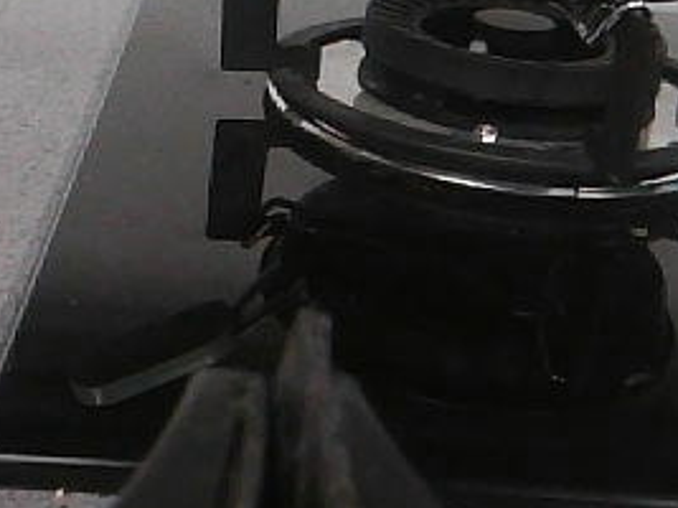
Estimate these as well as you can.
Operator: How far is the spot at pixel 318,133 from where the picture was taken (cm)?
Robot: Approximately 42.0 cm.
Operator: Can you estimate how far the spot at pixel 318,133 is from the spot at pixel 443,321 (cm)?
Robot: About 11.8 cm, straight-line.
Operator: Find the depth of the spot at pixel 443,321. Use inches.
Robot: Depth: 12.7 in.
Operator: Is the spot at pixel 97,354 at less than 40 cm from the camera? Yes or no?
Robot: yes
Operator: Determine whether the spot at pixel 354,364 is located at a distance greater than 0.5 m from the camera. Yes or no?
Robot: no
